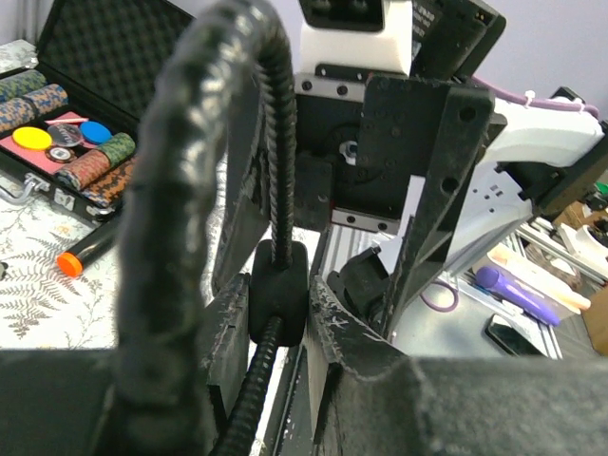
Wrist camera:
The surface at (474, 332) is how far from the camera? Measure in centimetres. Around 83 cm.
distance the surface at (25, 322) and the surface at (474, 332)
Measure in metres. Around 0.77 m.
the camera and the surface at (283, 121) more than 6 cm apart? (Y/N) Y.
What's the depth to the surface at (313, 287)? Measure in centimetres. Its depth is about 13 cm.
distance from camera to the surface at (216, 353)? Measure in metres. About 0.08 m from the camera.
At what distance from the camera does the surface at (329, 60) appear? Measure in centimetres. 22 cm from the camera.
